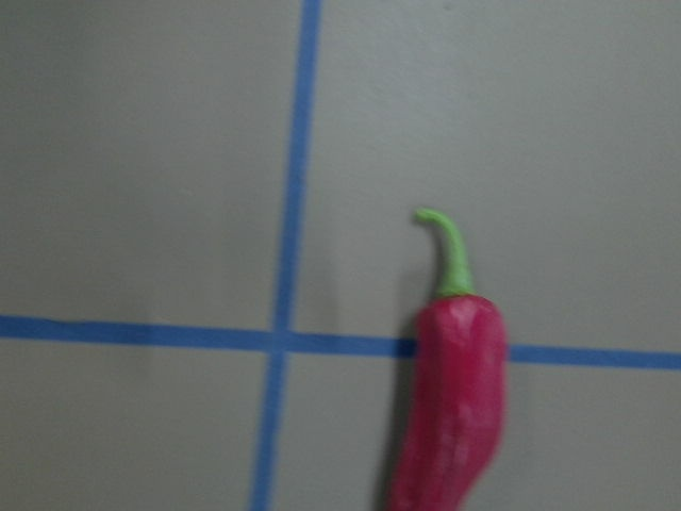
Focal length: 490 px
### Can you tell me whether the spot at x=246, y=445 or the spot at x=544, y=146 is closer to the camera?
spot at x=246, y=445

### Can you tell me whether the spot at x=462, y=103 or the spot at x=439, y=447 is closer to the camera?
spot at x=439, y=447

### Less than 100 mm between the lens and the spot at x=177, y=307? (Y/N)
N

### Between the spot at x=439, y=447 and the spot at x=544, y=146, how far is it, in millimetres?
170

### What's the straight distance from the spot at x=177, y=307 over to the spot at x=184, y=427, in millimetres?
55

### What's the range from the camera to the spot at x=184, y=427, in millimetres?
227

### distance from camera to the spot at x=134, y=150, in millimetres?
229

